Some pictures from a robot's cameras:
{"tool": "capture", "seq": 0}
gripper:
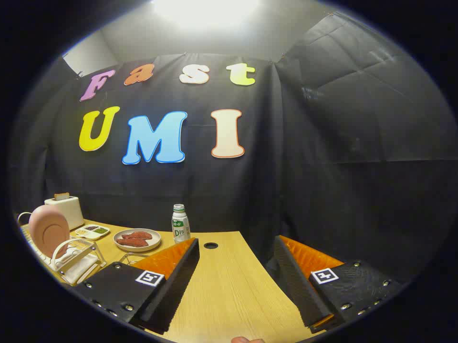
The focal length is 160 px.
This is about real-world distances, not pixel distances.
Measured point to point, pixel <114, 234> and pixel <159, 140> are 56.0cm apart.
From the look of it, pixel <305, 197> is 62.5cm from the camera.
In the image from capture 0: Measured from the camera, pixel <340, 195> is 47.4cm away.
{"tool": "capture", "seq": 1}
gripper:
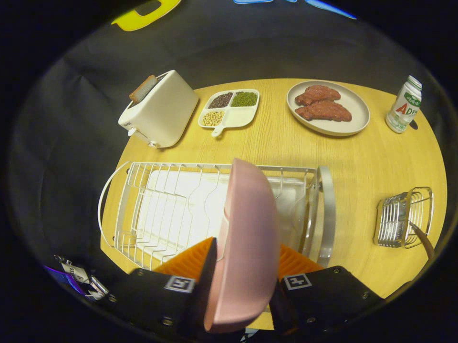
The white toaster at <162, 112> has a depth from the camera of 33.3cm.
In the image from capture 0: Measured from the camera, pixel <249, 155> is 78.5cm away.
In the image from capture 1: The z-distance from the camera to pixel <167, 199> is 33.8cm.
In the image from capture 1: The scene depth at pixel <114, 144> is 73.1cm.
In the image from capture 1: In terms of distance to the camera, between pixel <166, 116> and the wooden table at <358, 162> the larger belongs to pixel <166, 116>.
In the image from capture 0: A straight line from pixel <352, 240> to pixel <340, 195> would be 20.8cm long.
